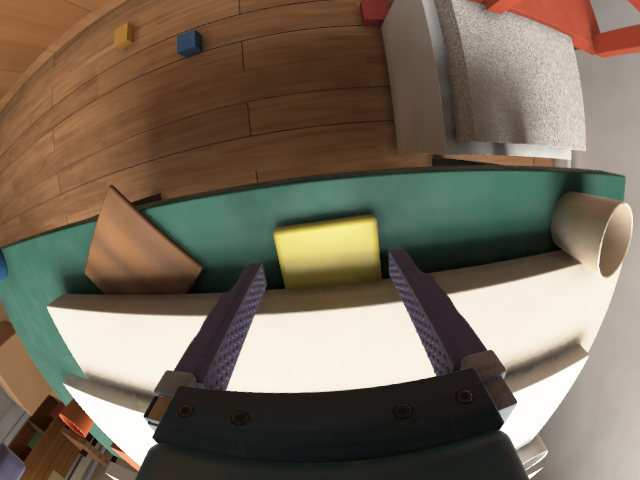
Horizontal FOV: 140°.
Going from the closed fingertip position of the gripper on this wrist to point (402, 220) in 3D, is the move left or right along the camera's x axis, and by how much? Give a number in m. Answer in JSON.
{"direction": "right", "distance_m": 0.058}

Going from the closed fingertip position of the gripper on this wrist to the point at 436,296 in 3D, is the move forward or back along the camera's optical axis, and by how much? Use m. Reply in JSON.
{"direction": "back", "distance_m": 0.063}

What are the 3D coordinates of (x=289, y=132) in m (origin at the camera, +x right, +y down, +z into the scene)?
(-0.108, -0.381, 0.871)

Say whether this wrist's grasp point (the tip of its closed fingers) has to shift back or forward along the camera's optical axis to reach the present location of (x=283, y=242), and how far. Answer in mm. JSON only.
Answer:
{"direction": "forward", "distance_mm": 20}

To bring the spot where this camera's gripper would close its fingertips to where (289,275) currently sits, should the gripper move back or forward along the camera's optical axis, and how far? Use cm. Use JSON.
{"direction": "forward", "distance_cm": 2.8}

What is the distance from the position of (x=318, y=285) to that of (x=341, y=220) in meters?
0.053

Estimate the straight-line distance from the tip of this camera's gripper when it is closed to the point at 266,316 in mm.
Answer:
54

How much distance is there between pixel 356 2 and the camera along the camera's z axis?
0.693 meters

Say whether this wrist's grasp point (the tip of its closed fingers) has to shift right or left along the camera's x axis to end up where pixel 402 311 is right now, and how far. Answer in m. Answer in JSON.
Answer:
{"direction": "right", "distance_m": 0.053}

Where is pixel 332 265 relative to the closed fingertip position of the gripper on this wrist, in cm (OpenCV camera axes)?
(0.5, 0.0, 2.5)

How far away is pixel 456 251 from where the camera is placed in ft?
0.650

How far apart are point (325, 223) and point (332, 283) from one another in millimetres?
47

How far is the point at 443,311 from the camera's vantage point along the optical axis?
9.4 centimetres

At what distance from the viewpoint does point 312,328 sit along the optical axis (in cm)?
17.5

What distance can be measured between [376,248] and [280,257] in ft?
0.232

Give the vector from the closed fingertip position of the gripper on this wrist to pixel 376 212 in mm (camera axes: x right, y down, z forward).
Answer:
(38, -39, 22)

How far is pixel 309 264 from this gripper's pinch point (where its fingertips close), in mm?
28

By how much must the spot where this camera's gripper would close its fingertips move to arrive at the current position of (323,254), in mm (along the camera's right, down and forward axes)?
(-1, -8, 22)

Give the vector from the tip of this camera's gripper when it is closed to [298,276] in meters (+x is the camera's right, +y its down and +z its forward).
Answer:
(-0.020, 0.009, 0.028)

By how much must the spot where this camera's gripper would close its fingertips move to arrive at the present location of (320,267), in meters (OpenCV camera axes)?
(-0.004, 0.002, 0.026)
